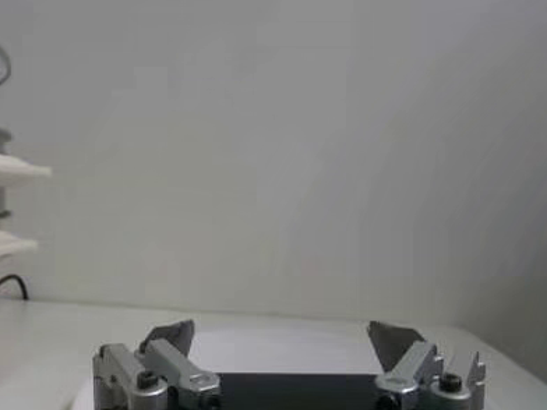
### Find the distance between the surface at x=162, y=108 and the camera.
About 65.9 cm

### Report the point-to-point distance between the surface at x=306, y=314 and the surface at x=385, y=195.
About 20.9 cm

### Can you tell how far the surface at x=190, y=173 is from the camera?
About 66.3 cm

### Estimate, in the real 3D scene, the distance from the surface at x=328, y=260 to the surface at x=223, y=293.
About 16.2 cm

